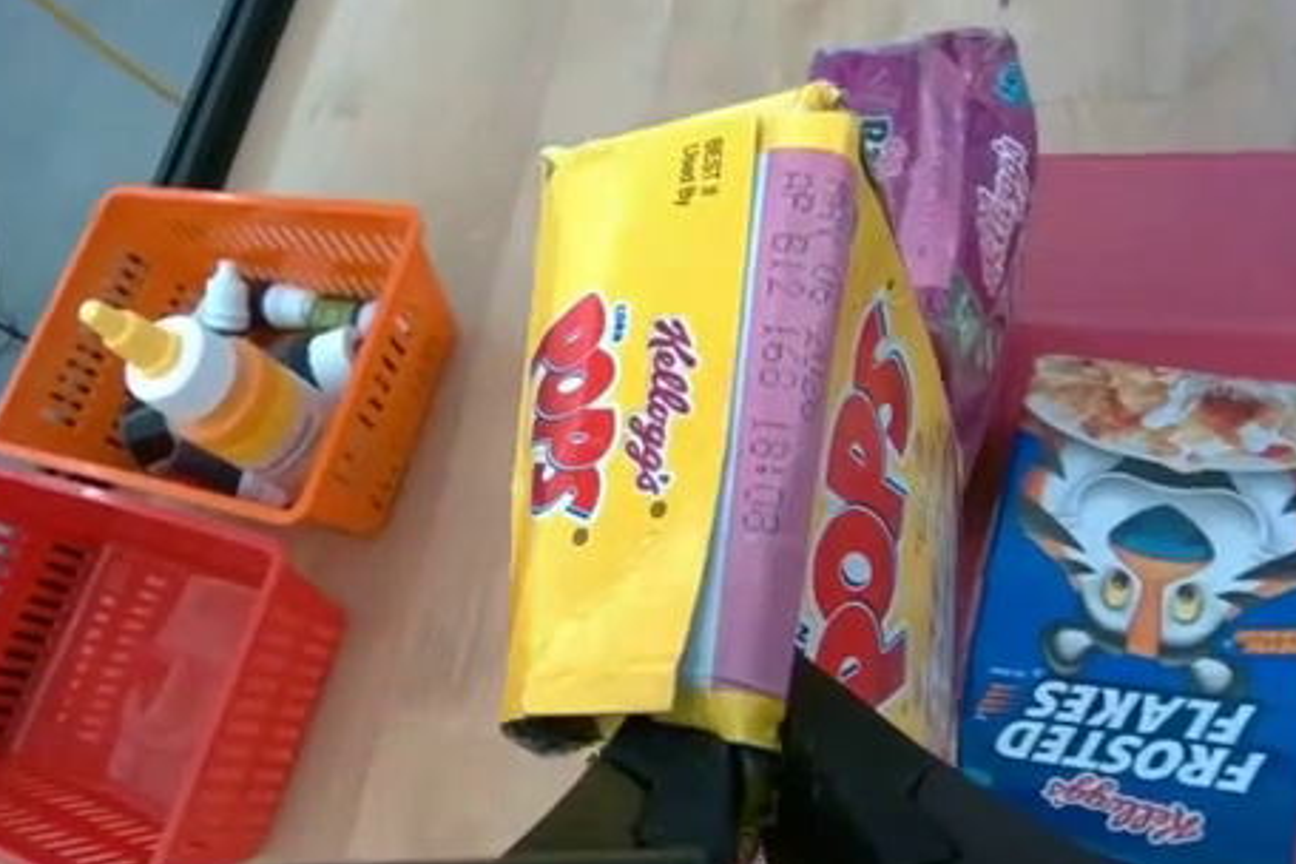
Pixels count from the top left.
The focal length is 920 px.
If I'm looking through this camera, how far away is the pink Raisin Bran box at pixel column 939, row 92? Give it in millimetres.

About 182 mm

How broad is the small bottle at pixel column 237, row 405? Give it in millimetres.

About 31 mm

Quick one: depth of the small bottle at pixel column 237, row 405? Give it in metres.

About 0.265 m

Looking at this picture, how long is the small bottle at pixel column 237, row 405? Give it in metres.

About 0.071 m

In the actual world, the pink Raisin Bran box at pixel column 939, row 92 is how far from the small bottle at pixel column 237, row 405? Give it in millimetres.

About 203 mm

